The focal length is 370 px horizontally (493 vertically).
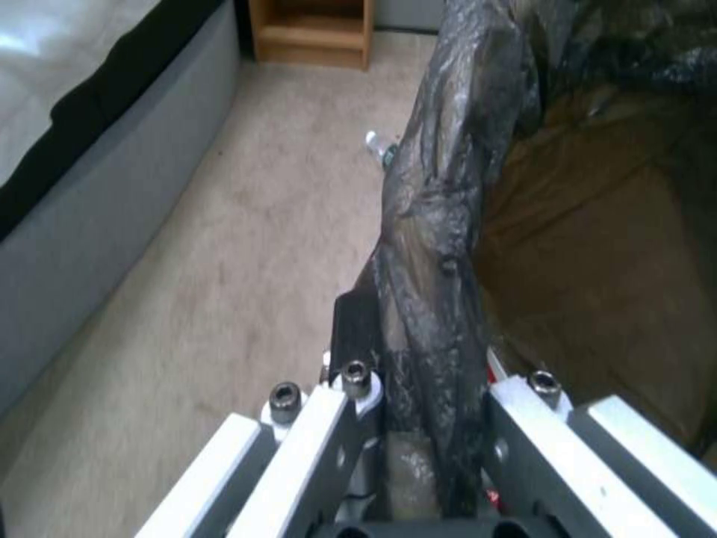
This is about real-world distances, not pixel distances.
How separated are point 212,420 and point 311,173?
52.3 cm

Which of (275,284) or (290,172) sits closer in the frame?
(275,284)

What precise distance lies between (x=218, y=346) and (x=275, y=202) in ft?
1.04

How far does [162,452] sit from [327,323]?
11.85 inches

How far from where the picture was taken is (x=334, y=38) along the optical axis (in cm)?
125.3

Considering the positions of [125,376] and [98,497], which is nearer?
[98,497]

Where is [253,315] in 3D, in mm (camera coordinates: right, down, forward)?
(-197, 61, 698)

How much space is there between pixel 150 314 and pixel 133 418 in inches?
6.67

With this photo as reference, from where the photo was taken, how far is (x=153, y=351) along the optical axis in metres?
0.65

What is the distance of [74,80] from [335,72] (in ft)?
2.71

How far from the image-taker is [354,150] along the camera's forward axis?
1.00m

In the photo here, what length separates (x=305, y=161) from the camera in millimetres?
967

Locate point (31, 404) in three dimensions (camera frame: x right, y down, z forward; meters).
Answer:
(-0.508, 0.154, 0.570)

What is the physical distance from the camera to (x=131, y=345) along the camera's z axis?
2.159 ft

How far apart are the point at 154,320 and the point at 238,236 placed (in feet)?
0.70

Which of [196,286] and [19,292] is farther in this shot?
[196,286]

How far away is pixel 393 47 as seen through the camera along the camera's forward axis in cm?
137.3

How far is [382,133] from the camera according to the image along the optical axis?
3.425 ft

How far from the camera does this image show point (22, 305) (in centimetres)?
53.0

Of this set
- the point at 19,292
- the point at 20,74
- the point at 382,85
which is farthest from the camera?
the point at 382,85

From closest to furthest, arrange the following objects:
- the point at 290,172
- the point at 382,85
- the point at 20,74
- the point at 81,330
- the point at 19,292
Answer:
the point at 20,74 < the point at 19,292 < the point at 81,330 < the point at 290,172 < the point at 382,85

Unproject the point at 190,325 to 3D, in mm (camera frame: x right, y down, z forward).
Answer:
(-312, 73, 685)

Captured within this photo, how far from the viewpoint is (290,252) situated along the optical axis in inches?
31.05
